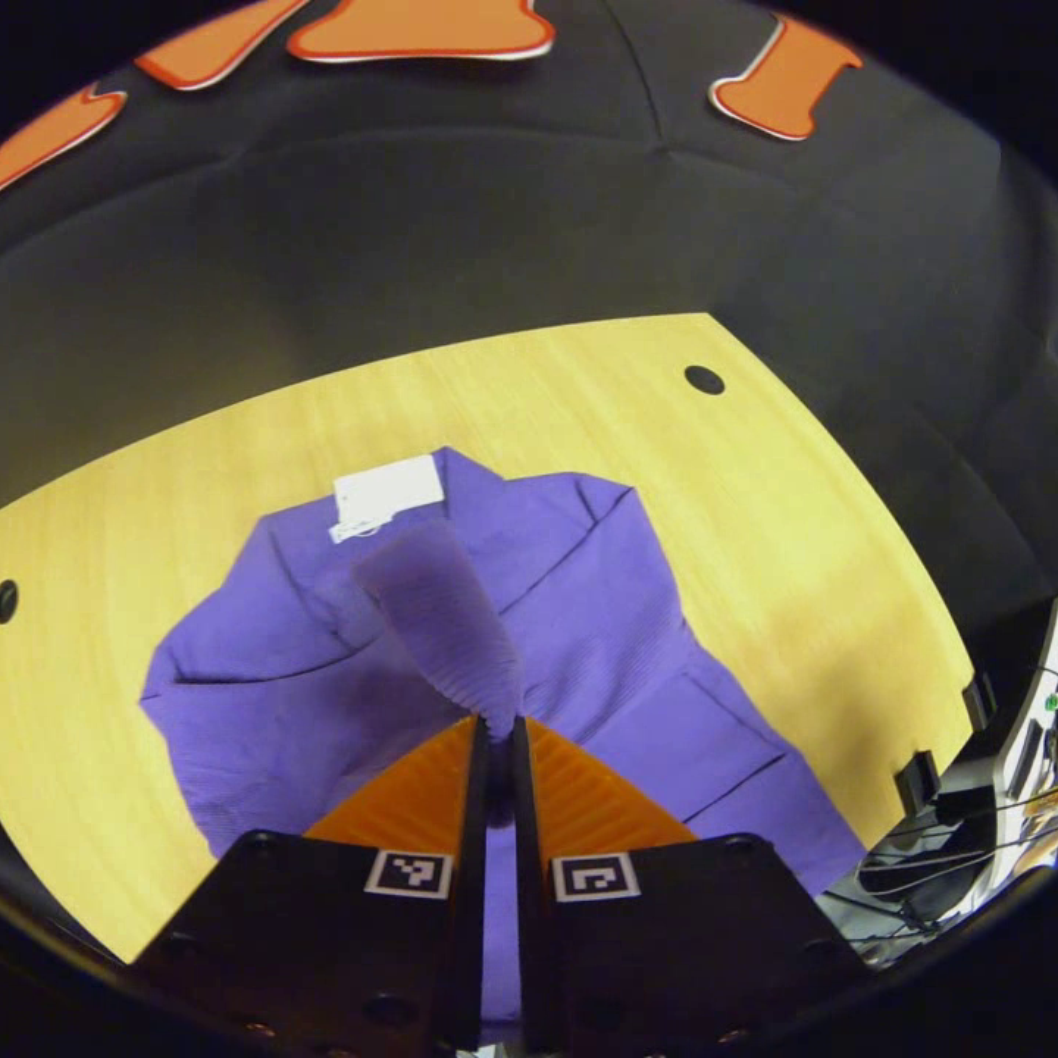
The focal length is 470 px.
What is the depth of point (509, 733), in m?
0.136
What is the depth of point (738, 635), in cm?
34.9
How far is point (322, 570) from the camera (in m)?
0.349
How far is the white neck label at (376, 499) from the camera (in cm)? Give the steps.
Actual span ≈ 9.2 cm
Endpoints: (338, 510), (439, 482)
Apparent span = √((439 - 338)² + (510 - 482)²) = 105 px
Depth = focal length × actual span / apparent span = 470 × 9.2 / 105 = 41.2 cm
